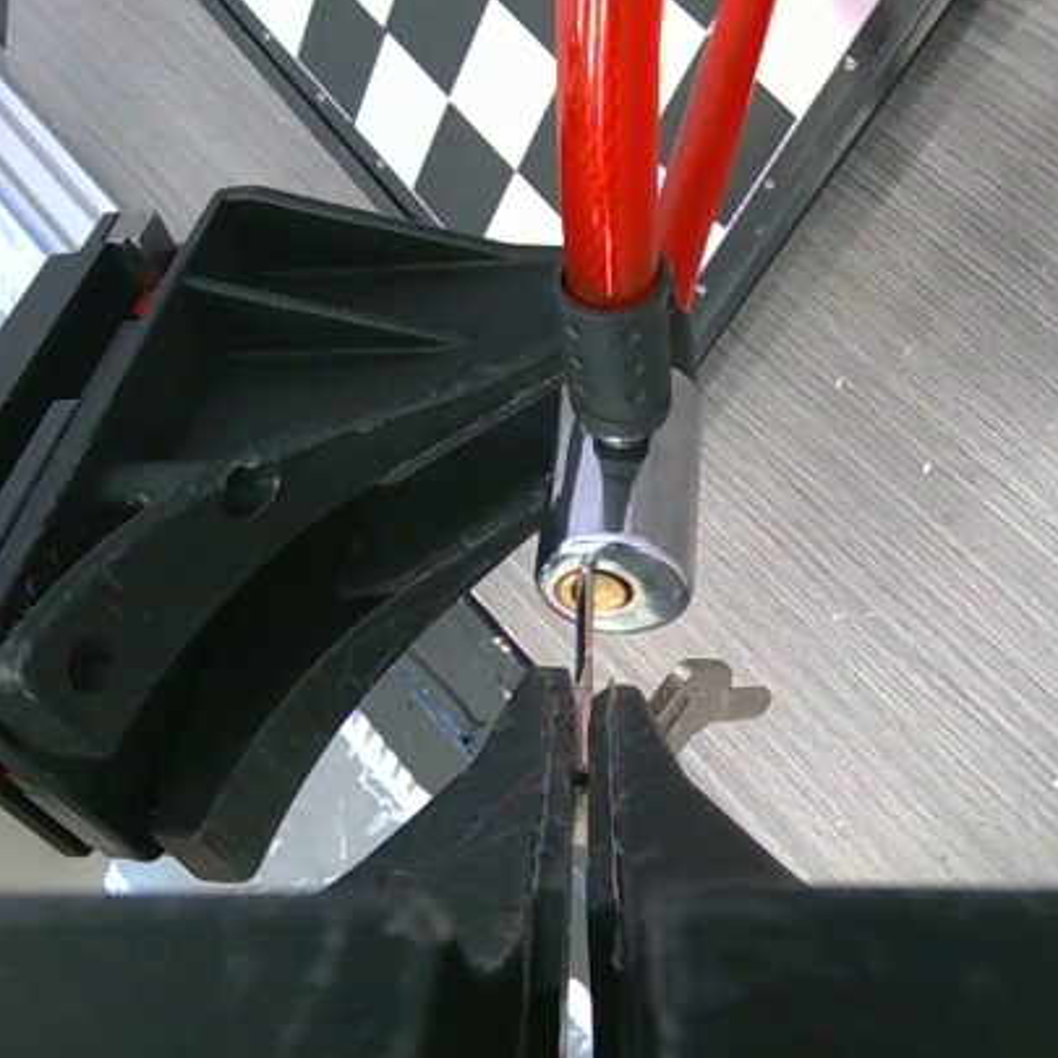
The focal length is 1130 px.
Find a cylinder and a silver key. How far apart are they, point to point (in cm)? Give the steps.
Cylinder: pixel (623, 487), depth ≈ 16.9 cm
Silver key: pixel (698, 696), depth ≈ 16.2 cm
Difference across the image ≈ 3.2 cm
Depth difference = 16.9 − 16.2 = 0.7 cm
Straight-line distance = √(difference across the image² + depth difference²) = √(3.2² + 0.7²) = 3.3 cm
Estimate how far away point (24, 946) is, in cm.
3.4
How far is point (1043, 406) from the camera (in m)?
0.285
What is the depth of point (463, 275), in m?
0.196
